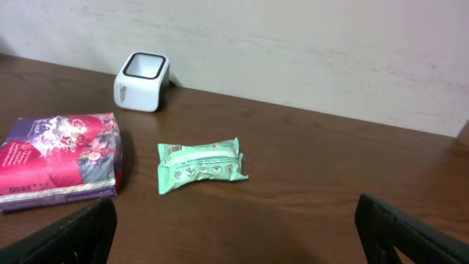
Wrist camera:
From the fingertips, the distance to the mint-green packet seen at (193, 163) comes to 0.23m.
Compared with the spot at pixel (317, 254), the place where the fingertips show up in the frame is higher.
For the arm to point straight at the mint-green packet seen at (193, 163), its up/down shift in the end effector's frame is 0.10m down.
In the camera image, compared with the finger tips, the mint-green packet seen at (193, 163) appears higher.
